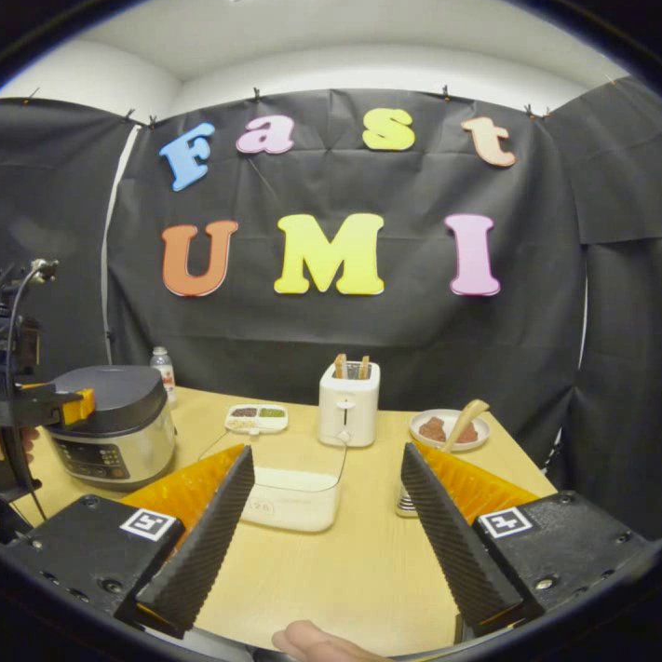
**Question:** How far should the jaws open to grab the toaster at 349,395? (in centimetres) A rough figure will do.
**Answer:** approximately 12cm

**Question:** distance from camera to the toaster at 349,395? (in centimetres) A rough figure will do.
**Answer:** approximately 60cm

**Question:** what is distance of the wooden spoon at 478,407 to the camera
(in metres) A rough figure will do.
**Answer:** approximately 0.42m

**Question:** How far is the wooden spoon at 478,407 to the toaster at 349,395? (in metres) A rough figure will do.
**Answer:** approximately 0.27m

